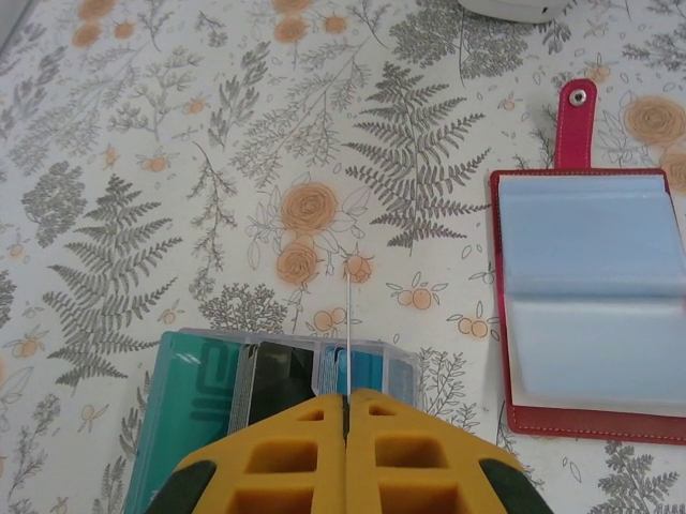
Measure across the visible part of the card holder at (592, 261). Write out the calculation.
Physical size ≈ 20.9 cm
Opposite edges: (579, 80), (601, 439)
Size in the image = √((601 - 579)² + (439 - 80)²) = 360 px
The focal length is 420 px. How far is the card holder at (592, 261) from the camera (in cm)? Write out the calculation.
Distance from the camera = focal length · physical size / size in the image = 420 · 20.9 / 360 = 24.4 cm
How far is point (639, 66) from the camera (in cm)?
29.4
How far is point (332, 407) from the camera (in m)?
0.082
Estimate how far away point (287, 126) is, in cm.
32.0
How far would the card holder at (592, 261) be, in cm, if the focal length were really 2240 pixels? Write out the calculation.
Distance from the camera = focal length · physical size / size in the image = 2240 · 20.9 / 360 = 130.0 cm
